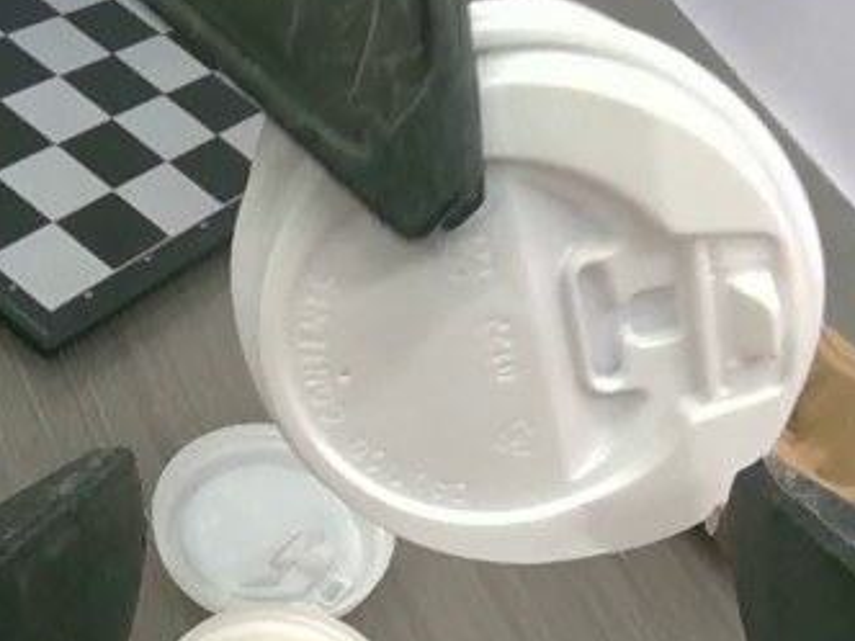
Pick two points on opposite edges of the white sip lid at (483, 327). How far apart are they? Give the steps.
True span: about 8.3 cm
Opposite edges: (295, 447), (776, 143)
Span in the image = sqrt((776 - 295)^2 + (447 - 143)^2) = 569 px
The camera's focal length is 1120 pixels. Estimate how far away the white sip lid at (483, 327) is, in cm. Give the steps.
Distance from the camera = focal length * true span / span in the image = 1120 * 8.3 / 569 = 16.3 cm
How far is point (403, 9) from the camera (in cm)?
13.0
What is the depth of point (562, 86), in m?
0.140
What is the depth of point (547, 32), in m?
0.142
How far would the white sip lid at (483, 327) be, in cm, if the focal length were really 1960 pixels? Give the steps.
Distance from the camera = focal length * true span / span in the image = 1960 * 8.3 / 569 = 28.6 cm
